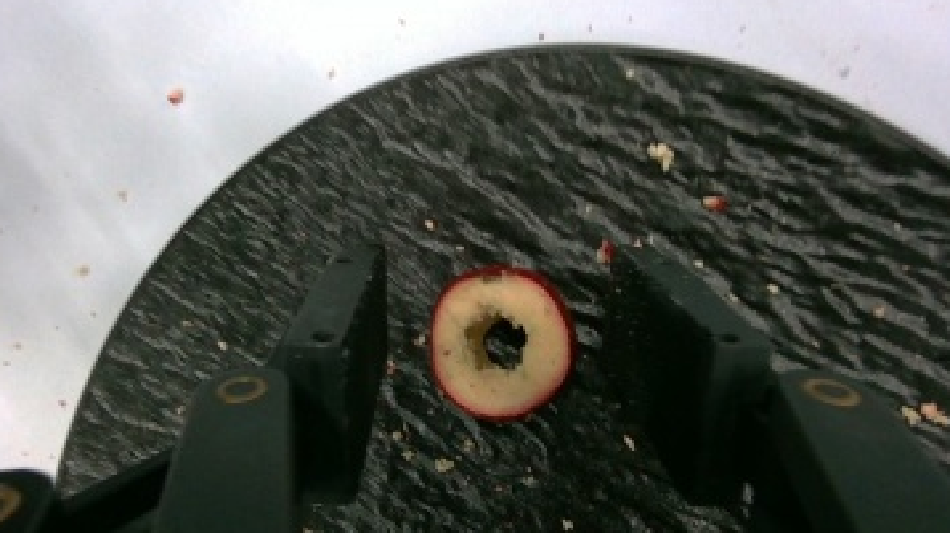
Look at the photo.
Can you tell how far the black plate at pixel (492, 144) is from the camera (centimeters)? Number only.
12.5
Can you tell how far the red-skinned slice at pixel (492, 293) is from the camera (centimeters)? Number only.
10.9
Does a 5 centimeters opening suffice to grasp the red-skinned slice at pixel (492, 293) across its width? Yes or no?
Yes.
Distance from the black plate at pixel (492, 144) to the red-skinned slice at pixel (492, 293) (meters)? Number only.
0.034
